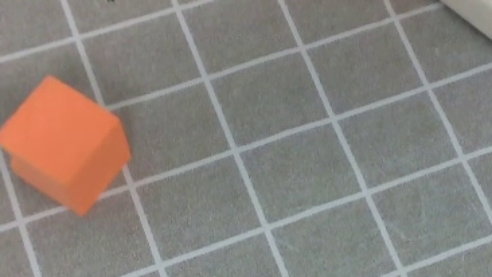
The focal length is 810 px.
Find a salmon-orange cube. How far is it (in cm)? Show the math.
Location: (66, 144)
Endpoints: (19, 107), (110, 180)
Span in the image = √((110 - 19)² + (180 - 107)²) = 117 px
Real span ≈ 4.8 cm
Distance from the camera = focal length × real span / span in the image = 810 × 4.8 / 117 = 33.2 cm
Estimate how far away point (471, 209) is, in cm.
38.9
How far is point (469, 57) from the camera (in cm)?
41.8
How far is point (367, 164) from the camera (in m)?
0.39
